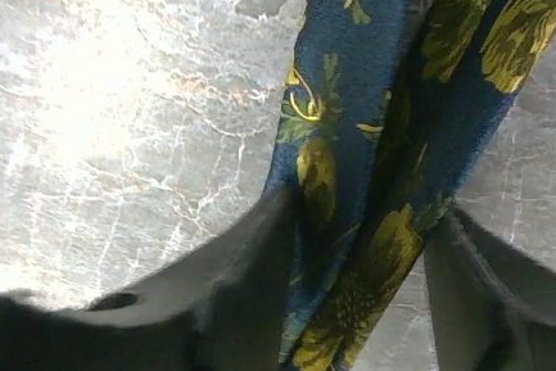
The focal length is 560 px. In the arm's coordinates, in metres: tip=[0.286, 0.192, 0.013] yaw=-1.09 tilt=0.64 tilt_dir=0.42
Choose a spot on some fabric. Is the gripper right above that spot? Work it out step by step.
Fabric: pixel (398, 99)
Spot straight below the gripper: (357, 196)
Error right in the image ≈ 0.010 m
Error up in the image ≈ 0.028 m
Image right, in the arm's axes = (cos(yaw), sin(yaw)) = (cos(-1.09), sin(-1.09)) = (0.462, -0.887)
Image up, in the arm's axes = (-sin(yaw), cos(yaw)) = (0.887, 0.462)
Move = error right × image right + error up × image up = 0.010 × (0.462, -0.887) + 0.028 × (0.887, 0.462) = (0.029, 0.004) m
Target = tip + move = (0.286, 0.192) + (0.029, 0.004) = (0.315, 0.196) m
Distance to move = √(0.029² + 0.004²) = 0.029 m
Lined up (within 0.02 m)? 0.029 ≥ 0.02, so no
